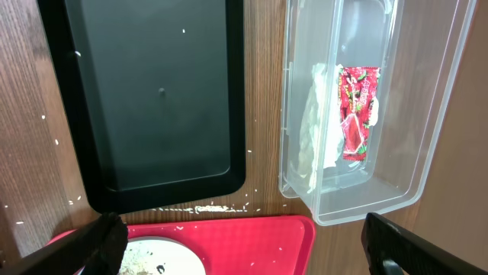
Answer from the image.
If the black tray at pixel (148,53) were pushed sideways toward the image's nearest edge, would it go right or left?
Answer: Left
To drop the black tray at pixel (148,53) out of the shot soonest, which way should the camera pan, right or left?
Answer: Right
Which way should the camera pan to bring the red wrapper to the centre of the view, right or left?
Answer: Right
